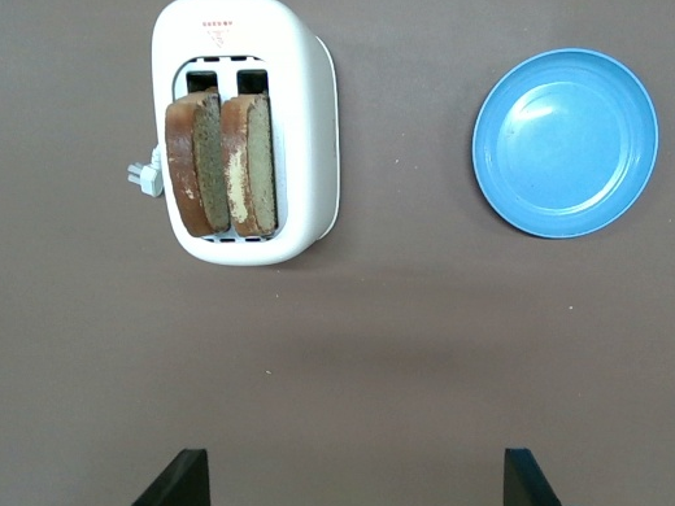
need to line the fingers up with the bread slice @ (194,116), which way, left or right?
Left
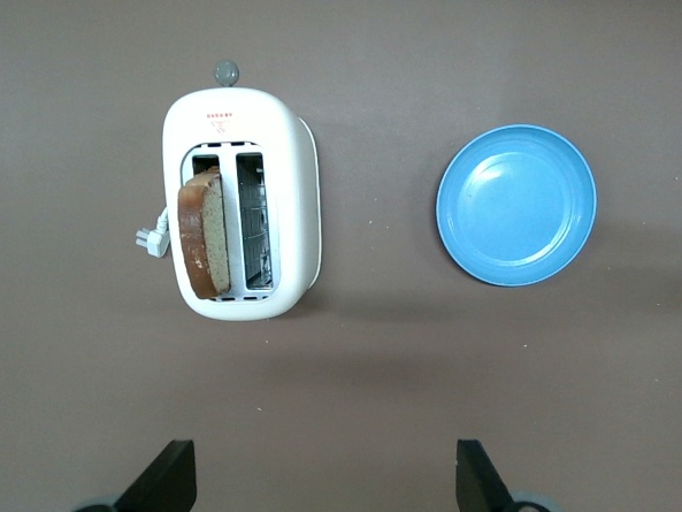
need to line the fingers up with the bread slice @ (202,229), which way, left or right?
Left
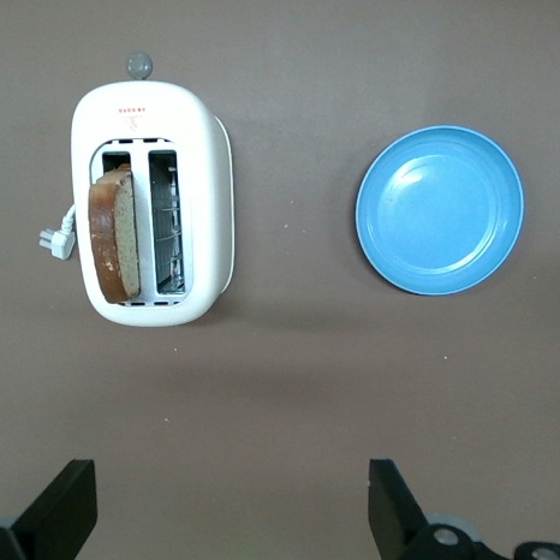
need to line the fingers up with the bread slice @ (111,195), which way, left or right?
Left
